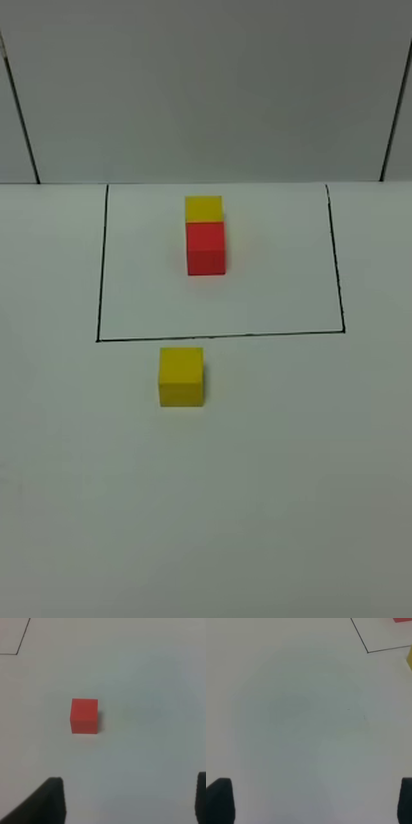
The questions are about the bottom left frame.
end effector lateral offset to the red cube at (84, 716): left 0.046 metres
forward reach from fingertips to the red cube at (84, 716): 0.262 metres
